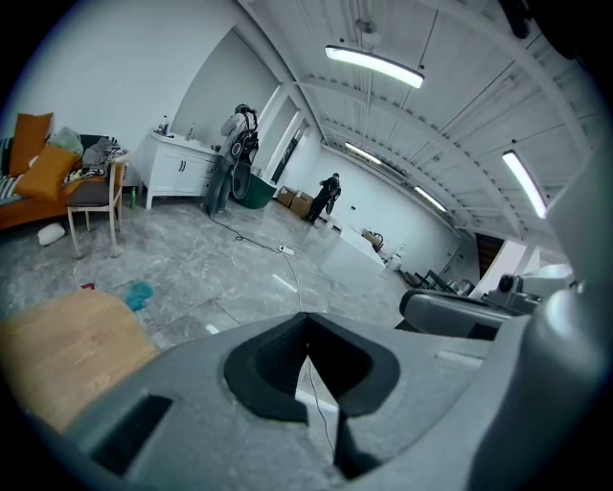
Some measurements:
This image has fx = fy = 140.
What's the camera's distance to the spot at <414, 217>? Use a full sentence. The camera sees the spot at <414, 217> at a depth of 4.48 metres.
What's the distance to the spot at <289, 229> from the camera position? Use a full sentence. The camera depth at the spot at <289, 229> is 2.84 metres.
What distance separates the spot at <351, 131> from the camera? Use a full sentence. The distance from the camera to the spot at <351, 131> comes out to 3.40 metres.
Find the depth of the spot at <369, 135>. Use a full sentence. In camera coordinates, the spot at <369, 135> has a depth of 3.13 metres.
What depth would a depth sensor at the camera report for the spot at <358, 235>? Use a full sentence. Along the camera's viewing axis, the spot at <358, 235> is 3.00 metres out.
Quick one: depth of the spot at <400, 146>? Use a full sentence. The camera sees the spot at <400, 146> at a depth of 2.70 metres.
Say the depth of the spot at <203, 280>. Use a full sentence. The picture puts the spot at <203, 280> at a depth of 0.94 metres.
